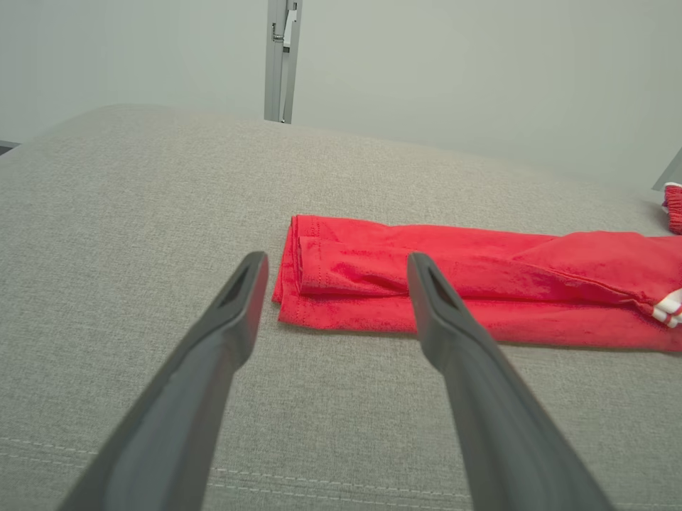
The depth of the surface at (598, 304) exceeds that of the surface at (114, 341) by 6.3 centimetres.
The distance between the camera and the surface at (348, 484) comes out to 19.4 centimetres.
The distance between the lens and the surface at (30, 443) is 17.3 centimetres.
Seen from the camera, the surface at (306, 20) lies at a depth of 65.3 centimetres.
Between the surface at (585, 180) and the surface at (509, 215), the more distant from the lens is the surface at (585, 180).
